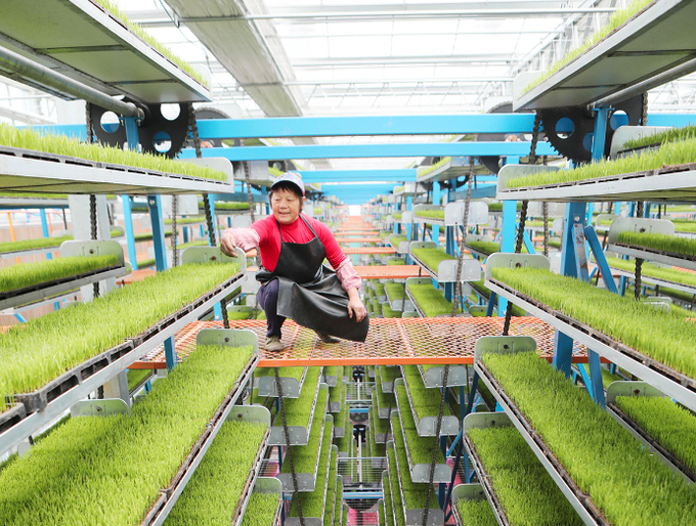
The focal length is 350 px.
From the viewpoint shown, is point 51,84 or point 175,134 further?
point 175,134

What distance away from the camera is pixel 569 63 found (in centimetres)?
156

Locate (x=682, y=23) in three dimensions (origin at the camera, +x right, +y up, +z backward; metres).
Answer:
(1.09, 0.79, -1.14)

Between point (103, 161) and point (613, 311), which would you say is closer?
point (103, 161)

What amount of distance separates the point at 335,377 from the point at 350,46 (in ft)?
18.4

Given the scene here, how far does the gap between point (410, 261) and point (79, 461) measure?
713 cm

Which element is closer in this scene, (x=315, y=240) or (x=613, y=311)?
(x=613, y=311)

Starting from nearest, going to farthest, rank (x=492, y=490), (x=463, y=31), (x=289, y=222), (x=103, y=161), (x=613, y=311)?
(x=103, y=161)
(x=613, y=311)
(x=492, y=490)
(x=289, y=222)
(x=463, y=31)

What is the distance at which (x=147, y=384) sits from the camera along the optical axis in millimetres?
3184

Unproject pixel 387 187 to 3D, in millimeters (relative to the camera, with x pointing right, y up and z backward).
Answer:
(1402, 2677, -12406)

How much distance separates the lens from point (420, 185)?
23.5 feet

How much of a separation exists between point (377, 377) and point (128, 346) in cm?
497

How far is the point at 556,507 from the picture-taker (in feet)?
4.83

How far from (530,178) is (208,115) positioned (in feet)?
10.2

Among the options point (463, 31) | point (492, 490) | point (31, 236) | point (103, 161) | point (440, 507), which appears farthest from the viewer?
point (31, 236)

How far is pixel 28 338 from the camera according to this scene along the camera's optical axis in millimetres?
1007

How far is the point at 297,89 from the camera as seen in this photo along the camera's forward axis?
667 centimetres

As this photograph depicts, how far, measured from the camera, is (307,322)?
2.08 m

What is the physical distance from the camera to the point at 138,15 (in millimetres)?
4539

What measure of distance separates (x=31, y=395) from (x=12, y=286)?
1.04 m

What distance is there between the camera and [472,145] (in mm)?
3236

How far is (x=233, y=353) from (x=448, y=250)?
152 inches

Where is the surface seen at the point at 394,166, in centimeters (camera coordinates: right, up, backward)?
(249, 518, -1866)
